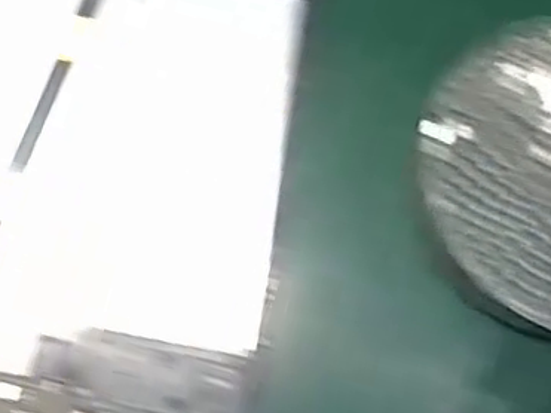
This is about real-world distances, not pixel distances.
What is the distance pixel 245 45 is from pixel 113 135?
0.194 feet

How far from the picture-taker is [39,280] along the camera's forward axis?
0.297 meters

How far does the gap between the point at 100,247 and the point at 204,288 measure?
3.8 centimetres

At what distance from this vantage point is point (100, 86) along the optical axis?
1.026ft

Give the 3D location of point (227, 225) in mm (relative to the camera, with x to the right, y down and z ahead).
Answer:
(-17, 6, 316)

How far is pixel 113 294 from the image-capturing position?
30.4 centimetres

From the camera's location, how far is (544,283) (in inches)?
13.68

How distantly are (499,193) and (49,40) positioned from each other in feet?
0.568

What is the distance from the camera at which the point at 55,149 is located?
30.6cm

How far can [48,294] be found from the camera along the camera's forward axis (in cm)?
29.7

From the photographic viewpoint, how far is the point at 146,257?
1.015 feet

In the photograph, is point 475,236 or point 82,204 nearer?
point 82,204

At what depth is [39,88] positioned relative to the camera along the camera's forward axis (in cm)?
30.3

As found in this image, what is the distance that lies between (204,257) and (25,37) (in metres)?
0.100

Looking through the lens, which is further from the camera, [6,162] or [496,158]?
[496,158]

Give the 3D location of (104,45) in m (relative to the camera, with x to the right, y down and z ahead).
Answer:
(-0.061, -0.058, 0.314)

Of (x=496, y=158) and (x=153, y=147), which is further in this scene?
(x=496, y=158)

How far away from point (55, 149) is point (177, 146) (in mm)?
44

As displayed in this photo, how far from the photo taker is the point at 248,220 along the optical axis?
0.317 m

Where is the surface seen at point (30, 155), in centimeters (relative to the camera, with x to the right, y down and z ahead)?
(-8.5, -1.7, 30.1)

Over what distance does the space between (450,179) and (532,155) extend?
0.033m
